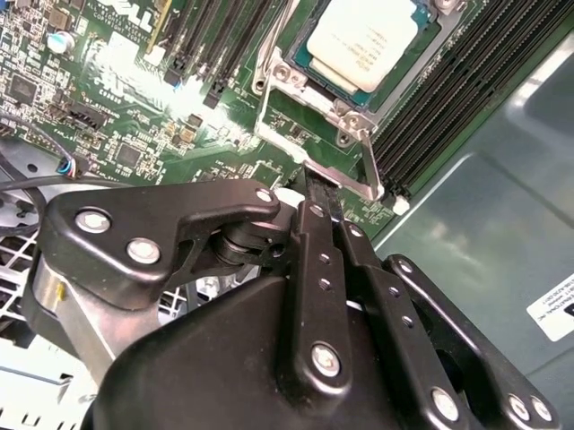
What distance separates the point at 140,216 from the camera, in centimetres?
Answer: about 7.8 cm
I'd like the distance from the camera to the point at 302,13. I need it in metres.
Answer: about 0.168 m
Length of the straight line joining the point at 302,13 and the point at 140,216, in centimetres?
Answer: about 13.7 cm
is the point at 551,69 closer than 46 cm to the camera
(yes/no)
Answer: yes
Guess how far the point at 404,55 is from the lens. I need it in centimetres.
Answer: about 18.1 cm
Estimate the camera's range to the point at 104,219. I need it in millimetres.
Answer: about 72 mm
